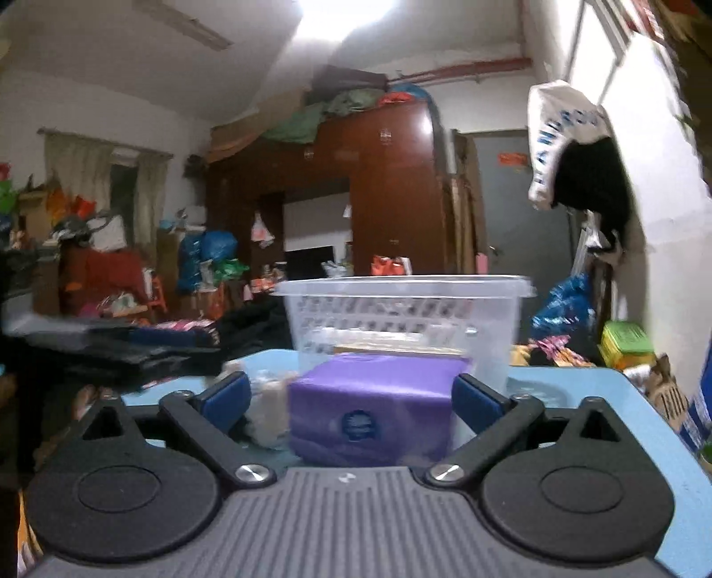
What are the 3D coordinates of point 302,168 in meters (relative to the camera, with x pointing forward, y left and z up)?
(2.891, 0.461, 1.192)

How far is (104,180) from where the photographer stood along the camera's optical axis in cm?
266.0

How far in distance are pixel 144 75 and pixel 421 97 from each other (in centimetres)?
292.6

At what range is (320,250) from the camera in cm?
315.6

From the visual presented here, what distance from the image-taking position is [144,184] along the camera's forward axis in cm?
311.9

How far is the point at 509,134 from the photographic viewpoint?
8.170 feet

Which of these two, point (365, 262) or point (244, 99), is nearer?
point (365, 262)

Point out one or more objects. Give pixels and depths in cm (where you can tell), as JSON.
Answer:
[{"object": "clear plastic perforated basket", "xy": [400, 311]}, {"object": "light blue worktop", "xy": [627, 408], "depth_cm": 23.8}]

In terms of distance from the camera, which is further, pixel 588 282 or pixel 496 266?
pixel 496 266

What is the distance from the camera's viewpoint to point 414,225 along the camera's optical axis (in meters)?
2.482

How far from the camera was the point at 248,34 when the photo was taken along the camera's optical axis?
2255 mm

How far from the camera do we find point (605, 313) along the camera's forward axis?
4.119 feet

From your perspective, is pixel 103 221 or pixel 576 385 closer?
pixel 576 385

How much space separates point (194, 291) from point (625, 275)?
3394 millimetres

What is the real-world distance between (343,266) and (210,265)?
4.333 ft

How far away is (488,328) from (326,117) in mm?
3005

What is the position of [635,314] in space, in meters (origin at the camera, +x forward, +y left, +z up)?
(0.976, -1.137, -0.068)

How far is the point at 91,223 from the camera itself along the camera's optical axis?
89.53 inches
